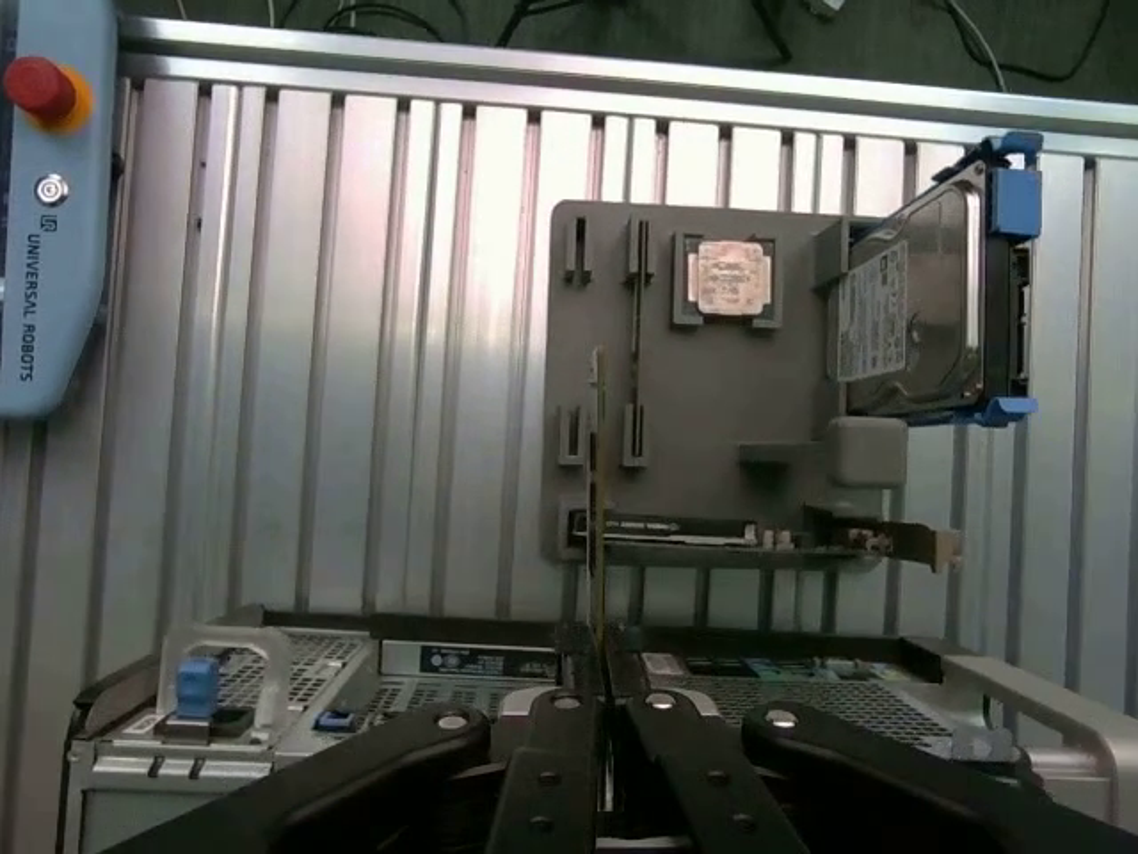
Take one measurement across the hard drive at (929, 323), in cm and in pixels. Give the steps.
Real span ≈ 10.4 cm
Edge pixels: (929, 191), (929, 415)
Span in the image = 415 - 191 = 224 px
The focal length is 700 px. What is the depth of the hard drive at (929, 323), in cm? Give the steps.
Depth = focal length * real span / span in the image = 700 * 10.4 / 224 = 32.5 cm
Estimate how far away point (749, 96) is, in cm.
43.8
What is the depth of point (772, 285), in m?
0.415
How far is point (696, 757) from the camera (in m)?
0.090
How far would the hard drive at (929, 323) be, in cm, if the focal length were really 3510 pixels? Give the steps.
Depth = focal length * real span / span in the image = 3510 * 10.4 / 224 = 163.0 cm
